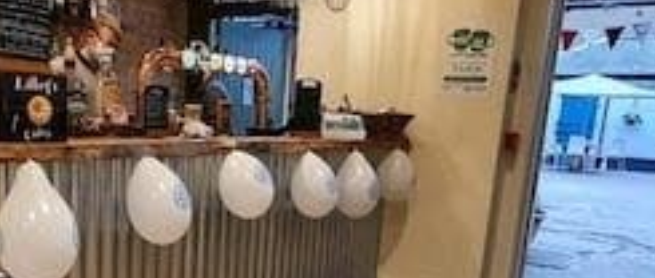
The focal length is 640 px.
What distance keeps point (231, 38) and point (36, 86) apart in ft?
13.1

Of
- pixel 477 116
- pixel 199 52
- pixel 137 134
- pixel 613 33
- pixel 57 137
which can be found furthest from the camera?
pixel 613 33

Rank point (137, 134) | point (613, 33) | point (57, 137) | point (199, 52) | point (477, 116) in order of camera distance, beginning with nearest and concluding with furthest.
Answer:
point (57, 137), point (137, 134), point (199, 52), point (477, 116), point (613, 33)

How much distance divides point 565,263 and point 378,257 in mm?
2327

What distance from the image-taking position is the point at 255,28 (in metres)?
5.87

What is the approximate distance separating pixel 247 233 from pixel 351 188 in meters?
0.60

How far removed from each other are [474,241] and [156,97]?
6.45ft

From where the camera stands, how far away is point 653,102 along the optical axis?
54.1 ft

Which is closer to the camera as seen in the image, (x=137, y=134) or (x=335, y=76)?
(x=137, y=134)

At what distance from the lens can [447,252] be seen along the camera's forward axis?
3.68m

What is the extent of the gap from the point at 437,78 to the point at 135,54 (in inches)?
99.8

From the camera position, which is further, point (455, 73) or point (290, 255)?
point (455, 73)

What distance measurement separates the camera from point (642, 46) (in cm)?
1254

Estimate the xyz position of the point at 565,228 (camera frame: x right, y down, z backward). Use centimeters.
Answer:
(240, 97, -734)

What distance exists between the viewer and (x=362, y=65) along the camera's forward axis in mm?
3892

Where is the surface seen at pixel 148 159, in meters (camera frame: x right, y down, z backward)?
(-0.60, 0.07, -2.09)

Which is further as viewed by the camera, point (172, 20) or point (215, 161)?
point (172, 20)

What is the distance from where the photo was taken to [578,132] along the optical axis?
16783 millimetres

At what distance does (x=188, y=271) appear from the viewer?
2.43 m

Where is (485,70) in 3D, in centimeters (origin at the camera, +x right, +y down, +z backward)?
(76, -33, -358)

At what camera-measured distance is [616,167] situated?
666 inches

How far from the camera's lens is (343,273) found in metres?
3.47

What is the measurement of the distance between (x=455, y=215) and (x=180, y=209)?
198 centimetres
